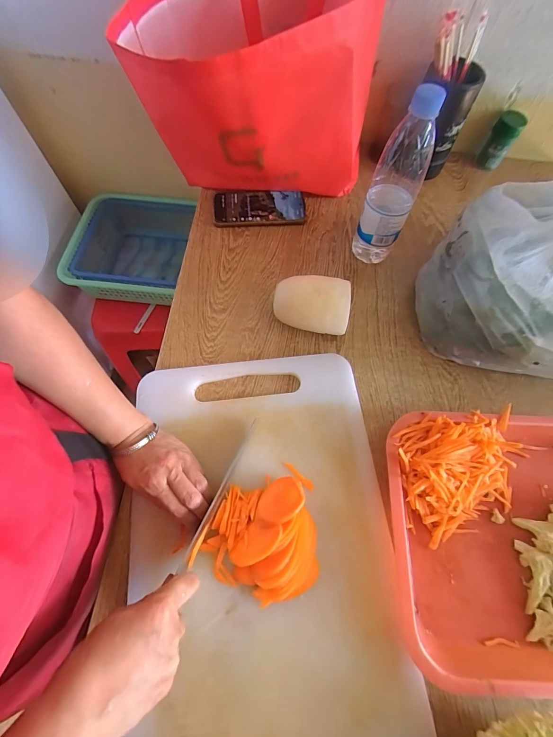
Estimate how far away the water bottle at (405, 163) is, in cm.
47.0
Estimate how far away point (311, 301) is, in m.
0.44
